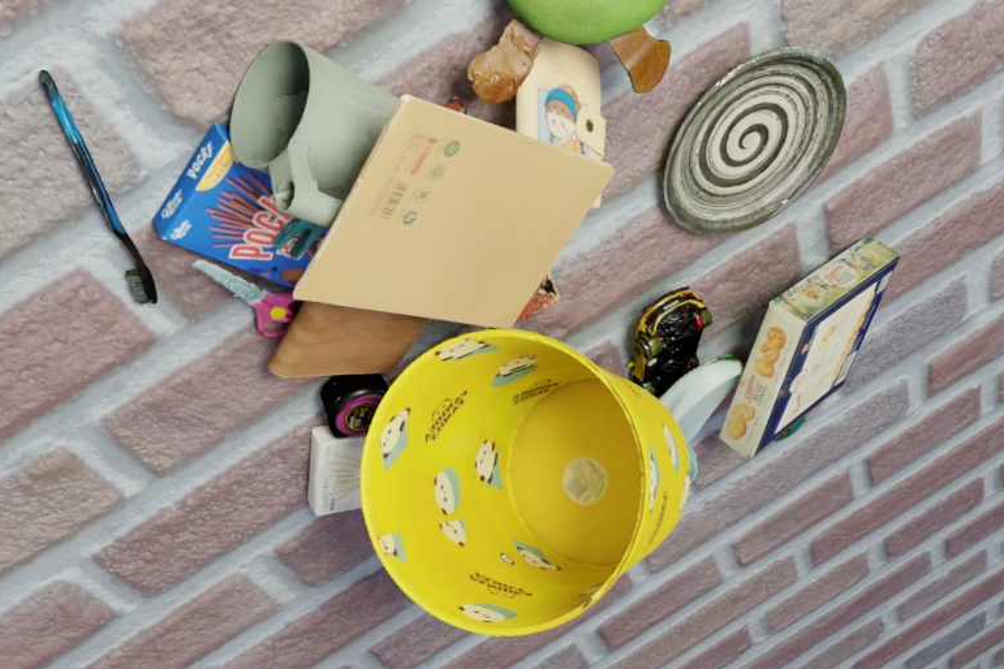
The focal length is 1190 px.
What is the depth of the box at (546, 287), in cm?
88.8
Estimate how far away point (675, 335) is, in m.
1.115
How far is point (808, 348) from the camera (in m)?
1.173
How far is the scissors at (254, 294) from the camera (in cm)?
87.7
